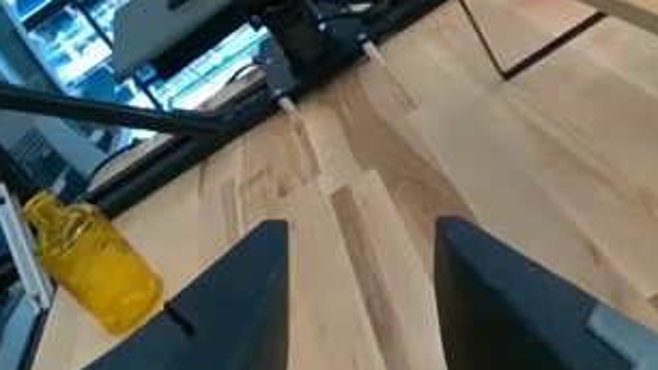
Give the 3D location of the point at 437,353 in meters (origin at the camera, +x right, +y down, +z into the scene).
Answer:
(0.058, 0.090, 0.387)

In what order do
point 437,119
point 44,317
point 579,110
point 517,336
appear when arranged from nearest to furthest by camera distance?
point 517,336 → point 579,110 → point 437,119 → point 44,317

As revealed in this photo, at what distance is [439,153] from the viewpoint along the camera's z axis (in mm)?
532

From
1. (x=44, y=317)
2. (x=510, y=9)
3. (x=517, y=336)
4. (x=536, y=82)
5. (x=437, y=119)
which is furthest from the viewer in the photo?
(x=44, y=317)

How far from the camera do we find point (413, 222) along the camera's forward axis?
485 mm

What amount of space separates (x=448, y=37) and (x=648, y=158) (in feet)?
1.004

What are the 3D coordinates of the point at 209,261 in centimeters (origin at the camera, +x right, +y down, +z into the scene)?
(-10.3, 6.5, 60.5)

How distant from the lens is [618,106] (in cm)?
45.9

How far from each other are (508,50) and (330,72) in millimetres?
222

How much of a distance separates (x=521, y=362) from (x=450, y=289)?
0.074ft

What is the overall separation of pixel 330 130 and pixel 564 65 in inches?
8.90

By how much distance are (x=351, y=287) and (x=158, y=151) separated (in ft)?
1.436

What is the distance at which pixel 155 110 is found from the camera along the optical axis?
30.34 inches

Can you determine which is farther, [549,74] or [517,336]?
[549,74]

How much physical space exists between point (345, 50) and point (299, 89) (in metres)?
0.064

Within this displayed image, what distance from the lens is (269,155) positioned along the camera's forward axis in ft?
2.284

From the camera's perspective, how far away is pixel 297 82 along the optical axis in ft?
2.454

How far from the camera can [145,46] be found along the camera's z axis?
1140mm

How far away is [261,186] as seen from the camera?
0.658 meters

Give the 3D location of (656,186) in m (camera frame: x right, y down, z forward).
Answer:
(0.179, 0.000, 0.390)

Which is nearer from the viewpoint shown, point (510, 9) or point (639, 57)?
point (639, 57)

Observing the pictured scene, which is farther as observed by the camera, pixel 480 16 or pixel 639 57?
pixel 480 16

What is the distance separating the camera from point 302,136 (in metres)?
0.690
